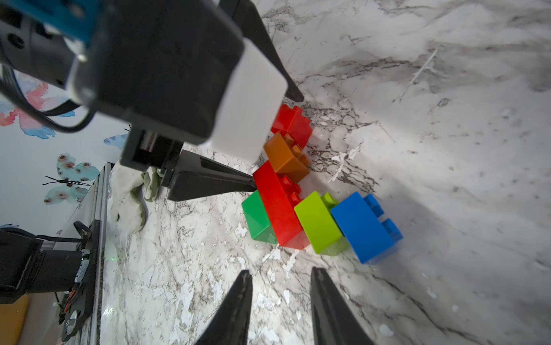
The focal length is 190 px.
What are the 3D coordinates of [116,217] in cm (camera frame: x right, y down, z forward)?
(-31.9, 8.5, 38.2)

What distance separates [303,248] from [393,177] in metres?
0.080

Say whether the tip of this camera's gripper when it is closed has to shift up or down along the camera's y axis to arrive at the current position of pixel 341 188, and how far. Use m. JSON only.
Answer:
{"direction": "up", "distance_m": 0.038}

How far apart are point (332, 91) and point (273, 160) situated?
3.71 inches

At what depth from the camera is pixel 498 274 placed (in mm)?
92

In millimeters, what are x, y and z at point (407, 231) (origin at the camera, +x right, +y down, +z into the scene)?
(80, 34, 118)

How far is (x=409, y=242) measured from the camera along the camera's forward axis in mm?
116

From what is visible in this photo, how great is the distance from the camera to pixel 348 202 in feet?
0.366

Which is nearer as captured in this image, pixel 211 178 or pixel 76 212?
pixel 211 178

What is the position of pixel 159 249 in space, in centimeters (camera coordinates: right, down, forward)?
(-16.2, 10.0, 26.6)

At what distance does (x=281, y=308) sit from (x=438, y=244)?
11.1 centimetres

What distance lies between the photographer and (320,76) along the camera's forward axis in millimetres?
205

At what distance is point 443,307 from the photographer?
0.324ft

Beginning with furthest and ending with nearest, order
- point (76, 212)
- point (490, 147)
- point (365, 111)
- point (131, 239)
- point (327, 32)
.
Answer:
point (76, 212) → point (131, 239) → point (327, 32) → point (365, 111) → point (490, 147)

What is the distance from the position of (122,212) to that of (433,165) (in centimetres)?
44.0

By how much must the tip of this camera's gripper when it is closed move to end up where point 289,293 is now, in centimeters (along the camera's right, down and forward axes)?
(0.9, 3.5, 5.0)

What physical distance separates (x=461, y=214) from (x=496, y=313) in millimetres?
43

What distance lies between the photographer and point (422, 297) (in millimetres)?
105

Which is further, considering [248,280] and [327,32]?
[327,32]

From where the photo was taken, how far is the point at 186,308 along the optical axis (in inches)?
7.88

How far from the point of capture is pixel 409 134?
136 mm

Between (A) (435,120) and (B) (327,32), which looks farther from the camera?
(B) (327,32)

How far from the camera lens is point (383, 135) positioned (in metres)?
0.146

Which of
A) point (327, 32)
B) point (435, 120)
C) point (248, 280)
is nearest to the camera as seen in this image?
point (248, 280)

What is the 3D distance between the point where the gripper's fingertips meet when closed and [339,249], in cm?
5.0

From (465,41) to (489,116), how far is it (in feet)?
0.197

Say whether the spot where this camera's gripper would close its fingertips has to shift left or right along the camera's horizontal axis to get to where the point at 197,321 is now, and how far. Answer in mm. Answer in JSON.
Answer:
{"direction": "left", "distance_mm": 78}
